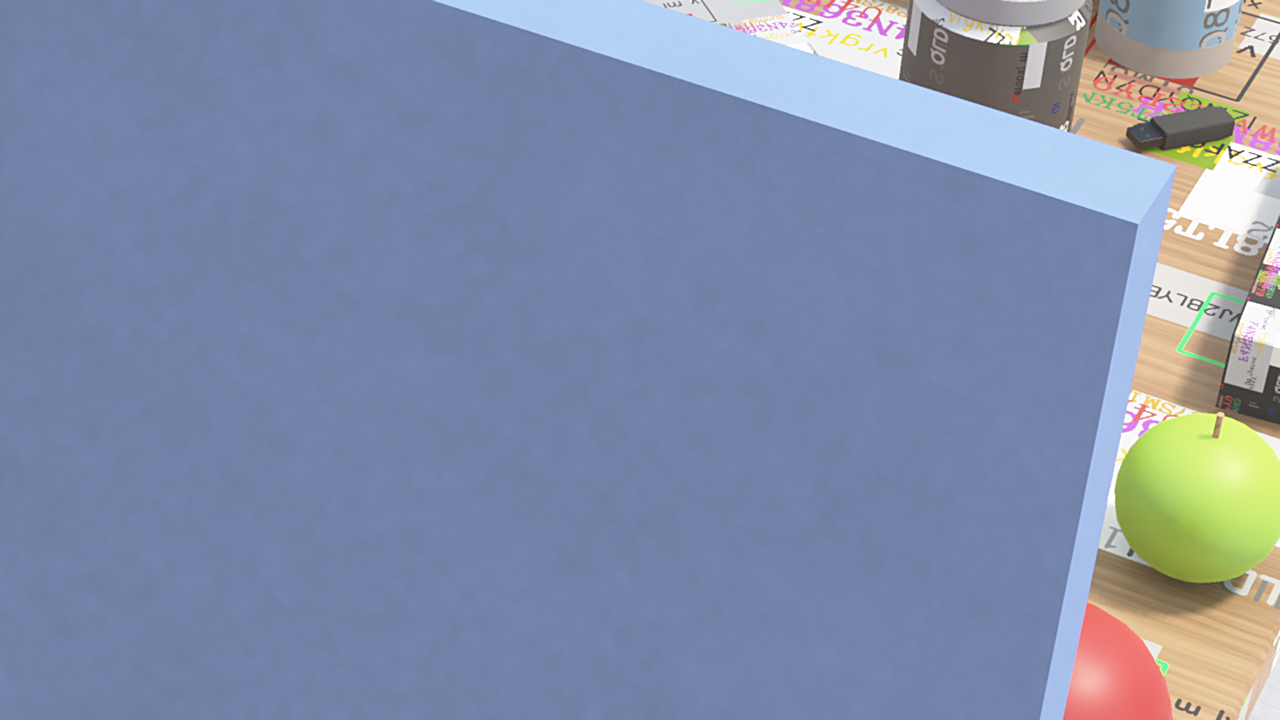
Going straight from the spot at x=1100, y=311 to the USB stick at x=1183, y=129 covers 0.786 m.
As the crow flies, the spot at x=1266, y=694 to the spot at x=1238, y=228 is 1.099 m.
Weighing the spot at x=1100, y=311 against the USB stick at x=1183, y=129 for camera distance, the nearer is the spot at x=1100, y=311.
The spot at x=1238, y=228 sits 1.205 m from the camera.
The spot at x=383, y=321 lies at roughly 0.562 m from the camera.
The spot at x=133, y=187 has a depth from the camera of 0.574 m.
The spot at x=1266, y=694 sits 2.230 m from the camera.
